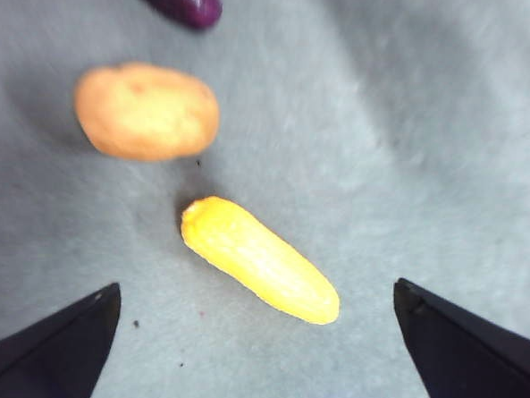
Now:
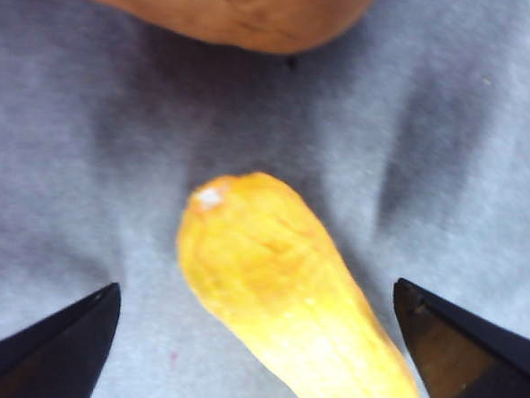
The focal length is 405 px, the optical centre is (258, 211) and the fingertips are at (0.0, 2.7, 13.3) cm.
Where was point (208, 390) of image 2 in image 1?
[227, 329]
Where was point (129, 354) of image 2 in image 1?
[179, 319]
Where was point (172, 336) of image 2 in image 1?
[197, 302]
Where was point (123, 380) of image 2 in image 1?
[182, 336]
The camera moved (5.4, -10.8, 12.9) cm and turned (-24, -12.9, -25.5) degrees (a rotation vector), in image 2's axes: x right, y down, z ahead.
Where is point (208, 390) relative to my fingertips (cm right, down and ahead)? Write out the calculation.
Match in image 1: (227, 329)
Lens distortion: small
Corrected for the turn = (227, 329) rotated by (24, 12.9, 25.5) degrees = (307, 157)
Parallax in y = 157 - 390 = -233 px
Pixels from centre = 157 - 211 = -54 px
Depth = (focal length · move down - pixels from centre · move ahead) / parallax = (405 · (-10.8) - (-54) · 12.9) / (-233) = (-4374 - (-696.6)) / (-233) = -3677.4 / (-233) = 15.8 cm
Right of the camera = (x - centre x) · depth / focal length = (208 - 258) · 15.8 / 405 = -2.0 cm
Down from the camera = (y - centre y) · depth / focal length = (390 - 211) · 15.8 / 405 = 7.0 cm
From the fingertips = (right, down, depth) - fingertips = (-2.0, 7.0, 15.8) - (0.0, 2.7, 13.3) = (-2.0, 4.3, 2.5) cm
Would closing now pinch that exact spot? no
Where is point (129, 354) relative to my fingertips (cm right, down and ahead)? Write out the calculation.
Match in image 1: (179, 319)
Lens distortion: small
Corrected for the turn = (179, 319) rotated by (24, 12.9, 25.5) degrees = (270, 127)
Parallax in y = 127 - 354 = -227 px
Pixels from centre = 127 - 211 = -84 px
Depth = (focal length · move down - pixels from centre · move ahead) / parallax = (405 · (-10.8) - (-84) · 12.9) / (-227) = (-4374 - (-1083.6)) / (-227) = -3290.4 / (-227) = 14.5 cm
Right of the camera = (x - centre x) · depth / focal length = (129 - 258) · 14.5 / 405 = -4.6 cm
Down from the camera = (y - centre y) · depth / focal length = (354 - 211) · 14.5 / 405 = 5.1 cm
From the fingertips = (right, down, depth) - fingertips = (-4.6, 5.1, 14.5) - (0.0, 2.7, 13.3) = (-4.6, 2.4, 1.2) cm
Would closing now pinch that exact spot? no
